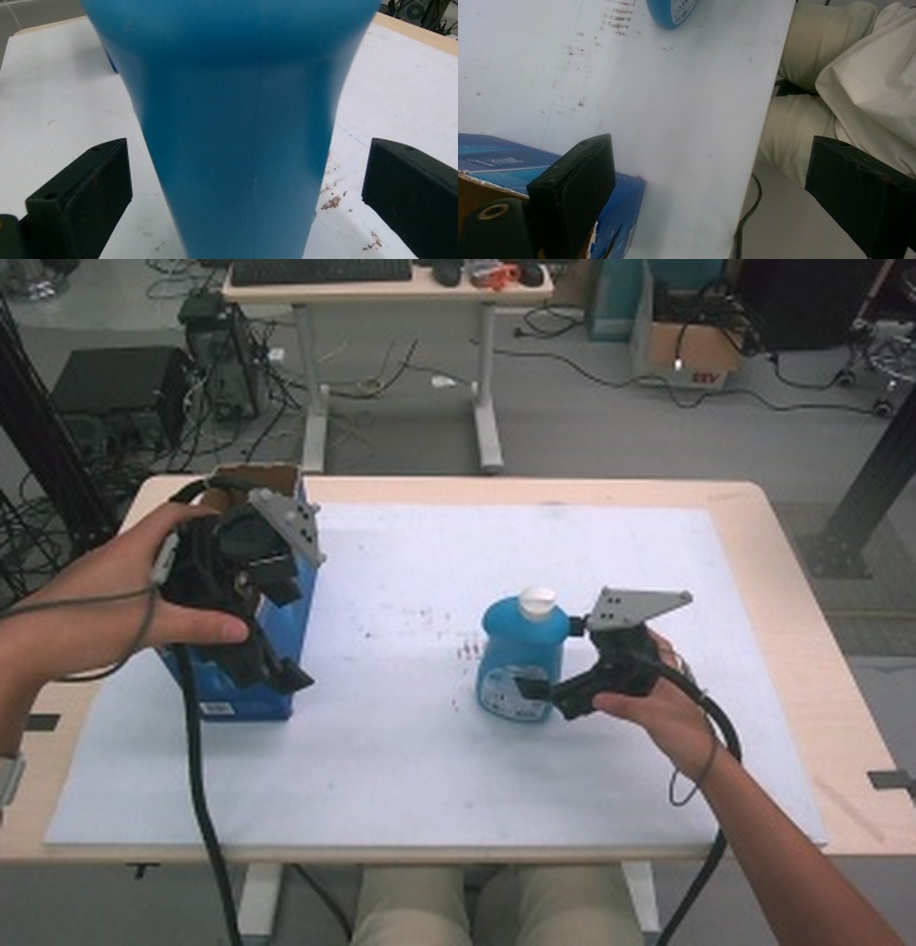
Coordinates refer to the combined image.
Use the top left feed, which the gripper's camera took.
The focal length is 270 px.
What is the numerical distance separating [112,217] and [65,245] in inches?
0.87

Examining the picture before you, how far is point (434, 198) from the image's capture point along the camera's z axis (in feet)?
0.235

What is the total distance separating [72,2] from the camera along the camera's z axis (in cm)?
248.8

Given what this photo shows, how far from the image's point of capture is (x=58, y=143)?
0.786 feet

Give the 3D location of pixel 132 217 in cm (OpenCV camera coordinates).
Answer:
(-6.7, 6.1, 18.4)

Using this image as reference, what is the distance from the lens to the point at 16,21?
2.288 m

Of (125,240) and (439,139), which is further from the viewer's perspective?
(439,139)

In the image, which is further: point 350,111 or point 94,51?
point 94,51

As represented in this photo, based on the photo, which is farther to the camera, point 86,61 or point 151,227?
point 86,61

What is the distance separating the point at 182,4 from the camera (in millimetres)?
30

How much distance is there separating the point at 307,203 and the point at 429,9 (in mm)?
1781

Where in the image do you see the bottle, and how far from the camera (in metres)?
(231, 141), 0.044 metres

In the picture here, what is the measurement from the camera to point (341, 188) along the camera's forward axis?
195 mm

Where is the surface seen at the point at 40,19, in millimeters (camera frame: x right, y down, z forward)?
(-1552, -907, 2185)

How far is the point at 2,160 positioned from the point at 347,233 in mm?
280

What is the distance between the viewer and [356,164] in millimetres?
211

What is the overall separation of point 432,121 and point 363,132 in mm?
66

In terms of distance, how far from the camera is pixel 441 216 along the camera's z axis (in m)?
0.070
